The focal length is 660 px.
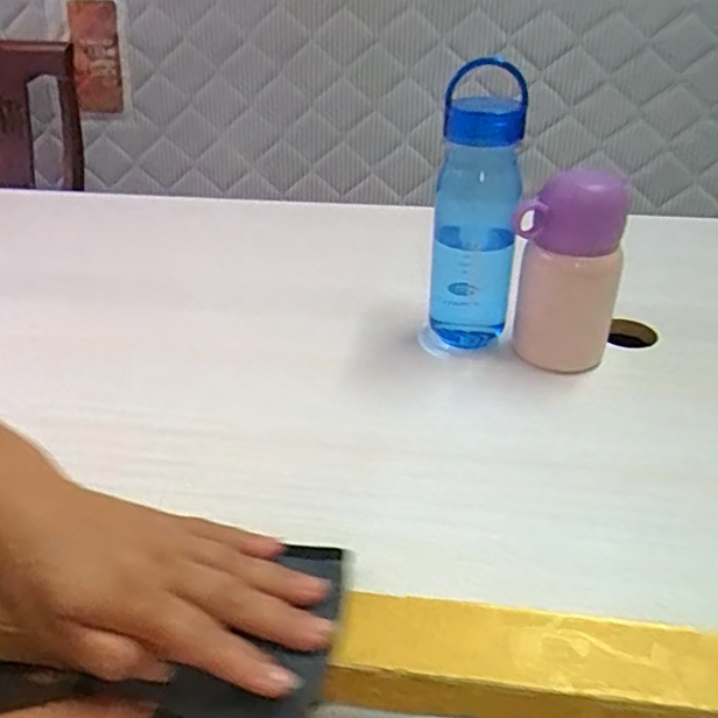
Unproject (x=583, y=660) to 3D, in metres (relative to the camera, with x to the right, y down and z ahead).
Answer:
(0.109, 0.147, 0.324)

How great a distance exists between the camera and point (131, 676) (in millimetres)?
320

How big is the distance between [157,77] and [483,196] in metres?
1.427

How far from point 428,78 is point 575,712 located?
5.241ft

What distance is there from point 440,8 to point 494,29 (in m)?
0.161

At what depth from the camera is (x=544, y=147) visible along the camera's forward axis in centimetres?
161.5

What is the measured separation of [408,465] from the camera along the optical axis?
448 millimetres

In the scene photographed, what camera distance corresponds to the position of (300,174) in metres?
1.718

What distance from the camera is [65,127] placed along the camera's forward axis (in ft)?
5.454

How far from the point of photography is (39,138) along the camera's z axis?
5.523ft

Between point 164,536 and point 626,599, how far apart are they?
0.247 m

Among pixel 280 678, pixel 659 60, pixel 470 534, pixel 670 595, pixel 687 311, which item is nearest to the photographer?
pixel 280 678

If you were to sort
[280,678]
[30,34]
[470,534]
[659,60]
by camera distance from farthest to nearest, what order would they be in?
[30,34] > [659,60] > [470,534] > [280,678]

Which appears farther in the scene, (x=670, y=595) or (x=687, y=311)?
(x=687, y=311)

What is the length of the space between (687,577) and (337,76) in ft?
5.041

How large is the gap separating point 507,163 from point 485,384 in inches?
6.68

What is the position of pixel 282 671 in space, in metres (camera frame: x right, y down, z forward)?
(-0.036, 0.148, 0.313)

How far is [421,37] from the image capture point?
1.633 meters

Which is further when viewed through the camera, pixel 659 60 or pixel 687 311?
pixel 659 60

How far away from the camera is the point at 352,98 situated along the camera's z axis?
5.456ft

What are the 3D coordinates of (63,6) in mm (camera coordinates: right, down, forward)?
(-728, -869, 1636)

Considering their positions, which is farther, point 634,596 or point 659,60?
point 659,60

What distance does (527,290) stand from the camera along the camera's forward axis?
54.1cm
